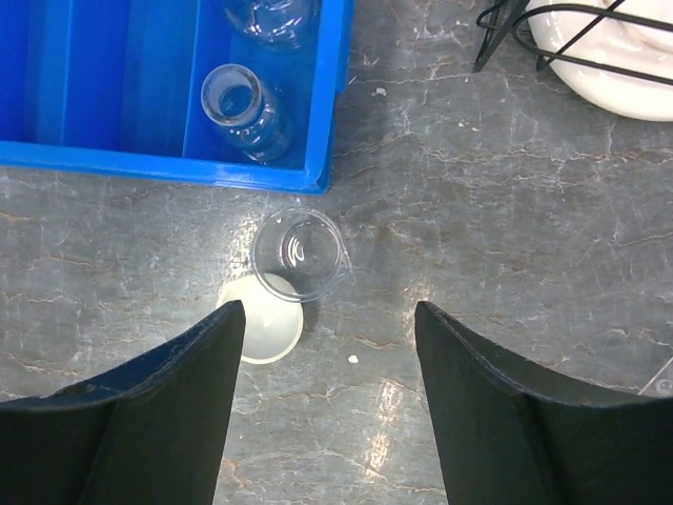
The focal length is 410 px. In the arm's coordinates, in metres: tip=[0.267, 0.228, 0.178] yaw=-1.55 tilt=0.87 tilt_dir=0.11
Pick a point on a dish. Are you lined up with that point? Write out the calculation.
Dish: pixel (263, 330)
Going straight down, the gripper lands at: (352, 281)
Offset right in the image: about -0.065 m
Offset up in the image: about -0.035 m
Image right, in the arm's axes = (cos(yaw), sin(yaw)) = (cos(-1.55), sin(-1.55)) = (0.021, -1.000)
Image up, in the arm's axes = (-sin(yaw), cos(yaw)) = (1.000, 0.021)
Move = offset right * image right + offset up * image up = -0.065 * (0.021, -1.000) + (-0.035) * (1.000, 0.021) = (-0.036, 0.064) m
Target = tip + move = (0.267, 0.228) + (-0.036, 0.064) = (0.231, 0.292) m
Length of the move = sqrt((-0.036)^2 + 0.064^2) = 0.073 m
Lined up (within 0.02 m)? 0.073 >= 0.02, so no
